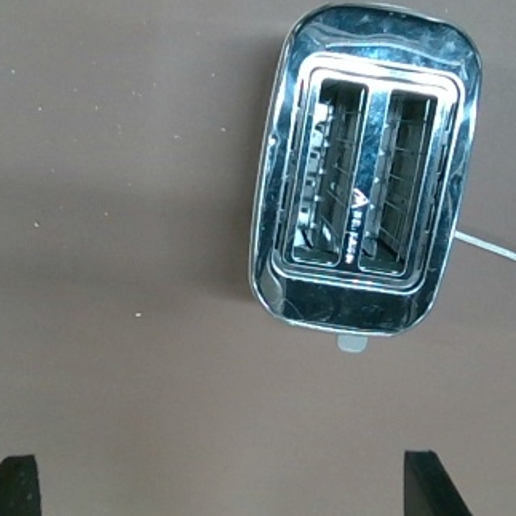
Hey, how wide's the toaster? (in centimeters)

15.1

